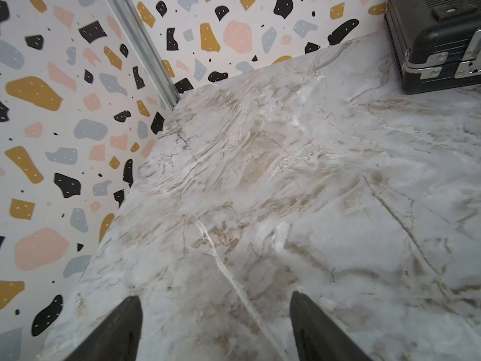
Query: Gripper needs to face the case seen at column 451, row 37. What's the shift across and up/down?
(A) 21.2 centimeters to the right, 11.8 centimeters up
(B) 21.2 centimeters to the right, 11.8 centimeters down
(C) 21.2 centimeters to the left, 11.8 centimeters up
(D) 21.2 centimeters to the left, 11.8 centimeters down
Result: (A)
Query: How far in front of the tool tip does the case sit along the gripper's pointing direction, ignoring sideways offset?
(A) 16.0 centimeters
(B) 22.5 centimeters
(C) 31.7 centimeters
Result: (A)
